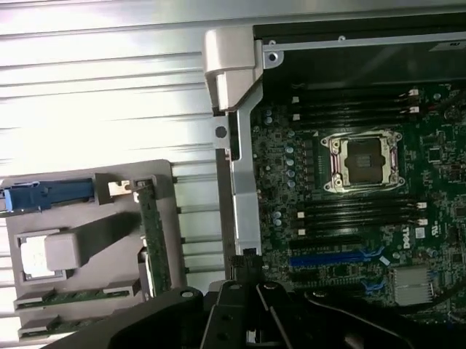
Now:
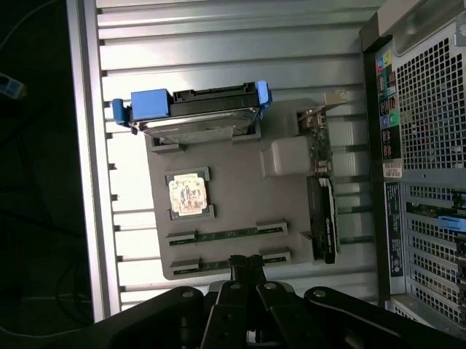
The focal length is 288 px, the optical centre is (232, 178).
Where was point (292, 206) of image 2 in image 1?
hidden
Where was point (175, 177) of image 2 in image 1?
[27, 240]
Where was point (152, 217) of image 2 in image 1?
[12, 275]
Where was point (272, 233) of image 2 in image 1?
[119, 296]
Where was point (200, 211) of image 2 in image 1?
[53, 273]
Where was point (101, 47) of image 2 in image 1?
out of view
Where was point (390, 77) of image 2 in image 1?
hidden
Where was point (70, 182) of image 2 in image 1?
hidden
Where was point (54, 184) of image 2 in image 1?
hidden
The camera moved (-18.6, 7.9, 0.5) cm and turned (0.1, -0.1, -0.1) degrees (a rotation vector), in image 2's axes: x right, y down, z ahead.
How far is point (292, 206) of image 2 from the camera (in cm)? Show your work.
Match in image 1: hidden, so can't triangulate
Estimated depth ≈ 36.1 cm
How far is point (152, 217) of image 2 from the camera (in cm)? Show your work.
Match in image 1: (12, 275)
Lens distortion: small
Without the rotation = (12, 275) rotated by (-0.1, 0.1, 0.1) degrees = (12, 275)
Disparity in x = 12 − 152 = -140 px
Pixels from centre = 12 − 232 = -220 px
Depth = (focal length × move right − pixels from centre × move ahead) ÷ disparity = (288 × (-18.6) − (-220) × 0.5) ÷ (-140) = (-5356.8 − (-110)) ÷ (-140) = -5246.8 ÷ (-140) = 37.5 cm
